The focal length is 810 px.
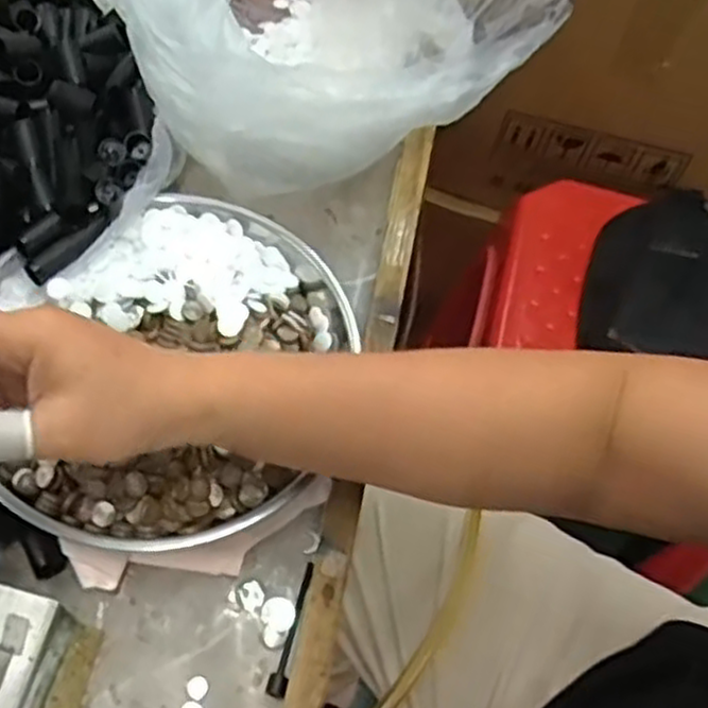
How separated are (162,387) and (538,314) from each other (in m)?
0.500

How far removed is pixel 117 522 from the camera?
404 millimetres

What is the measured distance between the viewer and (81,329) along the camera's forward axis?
0.321 metres

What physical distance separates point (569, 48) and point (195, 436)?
2.057ft

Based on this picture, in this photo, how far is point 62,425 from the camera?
0.314 meters

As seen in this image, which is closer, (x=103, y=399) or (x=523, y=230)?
(x=103, y=399)

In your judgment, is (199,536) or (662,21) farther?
(662,21)

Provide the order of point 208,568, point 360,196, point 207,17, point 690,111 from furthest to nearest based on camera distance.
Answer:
point 690,111 > point 360,196 > point 207,17 > point 208,568

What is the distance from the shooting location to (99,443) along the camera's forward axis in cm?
32.3

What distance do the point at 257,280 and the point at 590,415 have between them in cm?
21.9

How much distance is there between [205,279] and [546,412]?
215mm

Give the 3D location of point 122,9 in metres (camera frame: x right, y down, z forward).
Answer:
(-0.141, -0.210, 0.479)

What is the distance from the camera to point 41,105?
48.4 centimetres

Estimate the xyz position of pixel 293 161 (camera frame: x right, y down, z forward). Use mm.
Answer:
(-40, -125, 522)

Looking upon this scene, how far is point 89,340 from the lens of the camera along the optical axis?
321mm

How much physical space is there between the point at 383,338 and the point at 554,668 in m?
0.214

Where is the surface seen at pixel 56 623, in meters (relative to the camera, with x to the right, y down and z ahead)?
(-0.140, 0.127, 0.365)

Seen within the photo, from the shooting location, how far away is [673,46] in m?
0.786

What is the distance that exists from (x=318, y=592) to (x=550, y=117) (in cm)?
63.8

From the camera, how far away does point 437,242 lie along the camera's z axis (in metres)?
1.079

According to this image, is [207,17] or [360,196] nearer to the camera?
[207,17]

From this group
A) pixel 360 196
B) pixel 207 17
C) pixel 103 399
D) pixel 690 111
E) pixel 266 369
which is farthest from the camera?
pixel 690 111

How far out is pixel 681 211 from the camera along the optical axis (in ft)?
2.532
